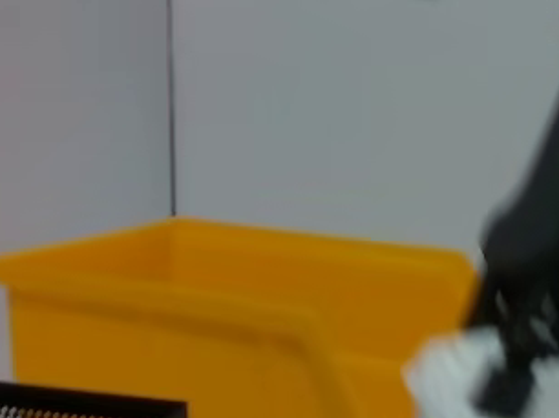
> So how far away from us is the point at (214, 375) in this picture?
roughly 46.4 cm
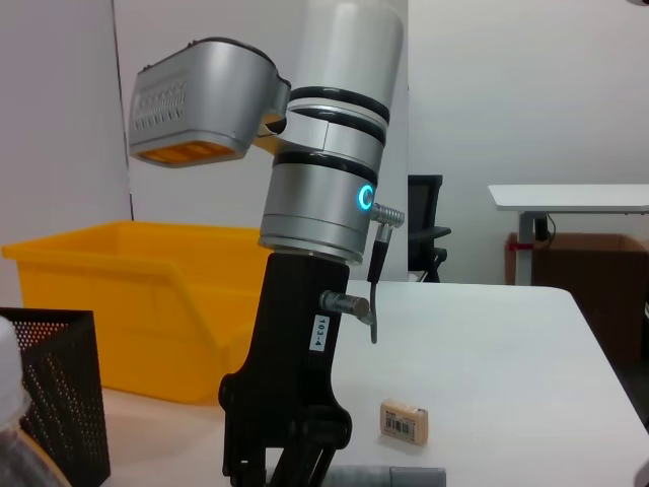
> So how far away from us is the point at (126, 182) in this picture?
roughly 89.2 cm
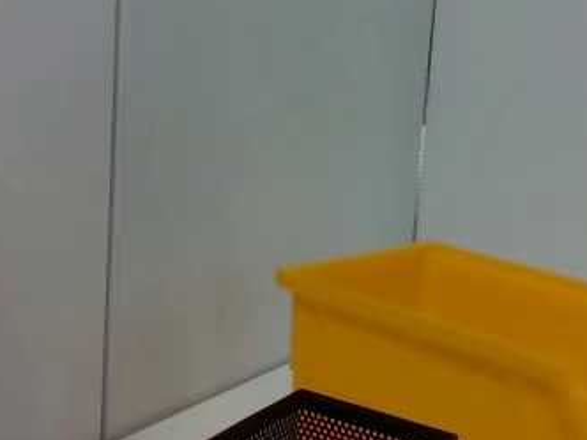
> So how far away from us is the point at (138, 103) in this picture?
roughly 61.9 cm
